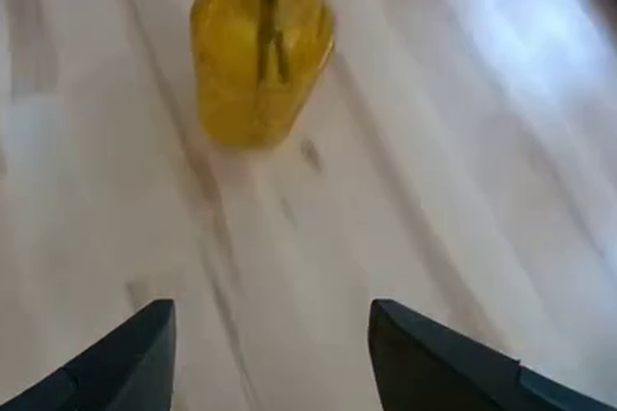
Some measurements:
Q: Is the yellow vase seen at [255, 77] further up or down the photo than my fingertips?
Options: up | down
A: up
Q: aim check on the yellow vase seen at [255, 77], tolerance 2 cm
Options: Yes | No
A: No
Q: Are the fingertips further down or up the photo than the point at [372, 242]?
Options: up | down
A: down
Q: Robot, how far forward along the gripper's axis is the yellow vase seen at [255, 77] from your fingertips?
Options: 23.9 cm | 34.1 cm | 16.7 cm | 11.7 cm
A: 16.7 cm
